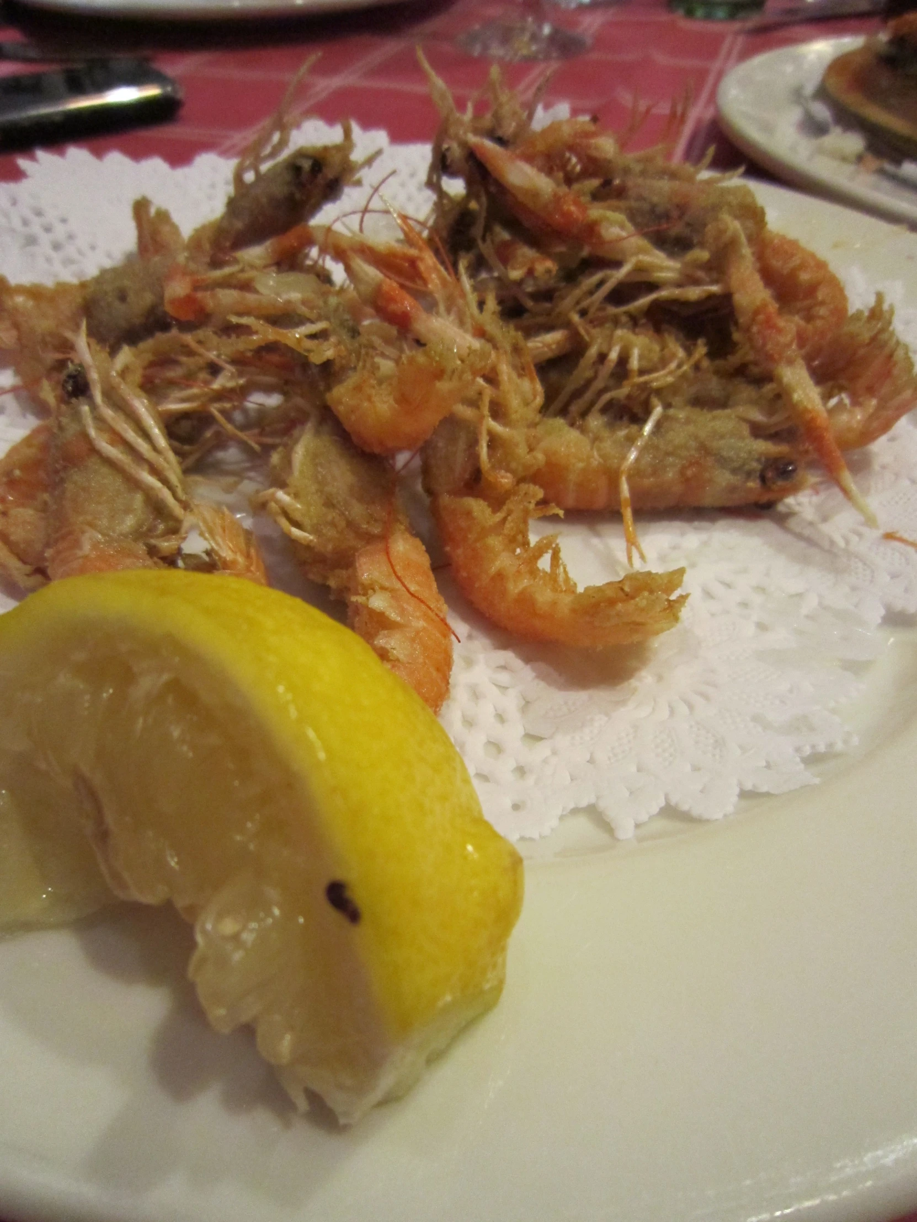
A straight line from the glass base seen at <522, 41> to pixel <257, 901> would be 511 millimetres long.
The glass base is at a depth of 569 millimetres.
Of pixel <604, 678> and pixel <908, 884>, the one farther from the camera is pixel <604, 678>.
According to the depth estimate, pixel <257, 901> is 196 millimetres from the camera.
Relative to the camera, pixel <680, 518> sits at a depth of 312 millimetres.
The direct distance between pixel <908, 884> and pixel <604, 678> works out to 81 millimetres.
